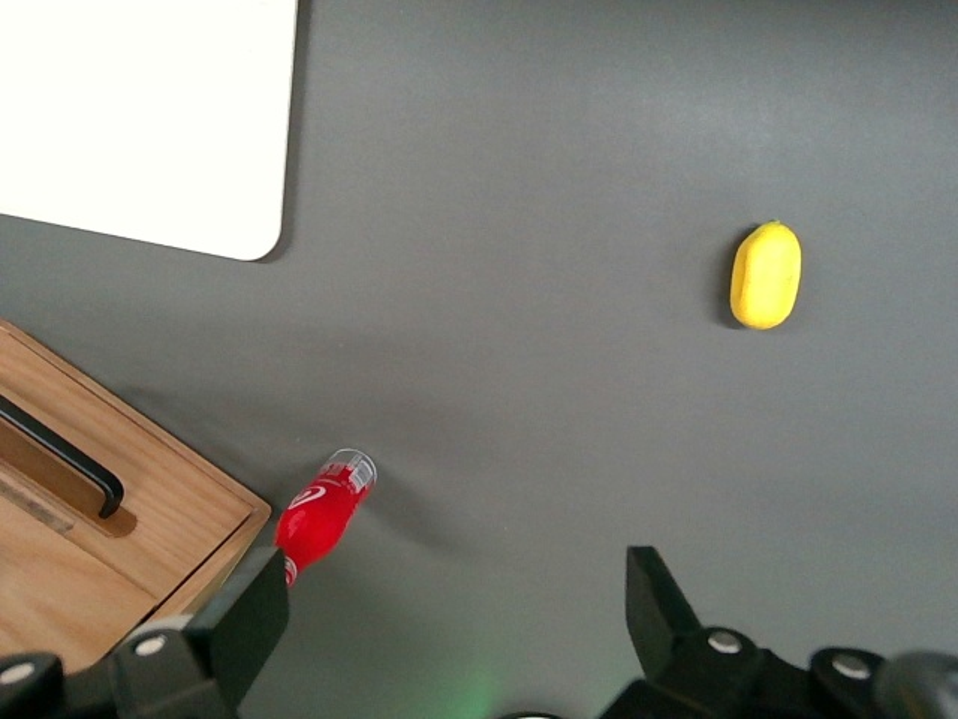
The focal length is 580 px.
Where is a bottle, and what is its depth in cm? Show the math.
Position in the image: (318, 516)
Edge pixels: (298, 495), (342, 534)
Span in pixels = sqrt((342 - 298)^2 + (534 - 495)^2) = 59 px
Actual span: about 4.9 cm
Distance from the camera = focal length * actual span / span in pixels = 580 * 4.9 / 59 = 48.2 cm
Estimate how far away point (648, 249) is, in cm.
49.8
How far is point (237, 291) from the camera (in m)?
0.545
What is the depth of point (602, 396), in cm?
53.9
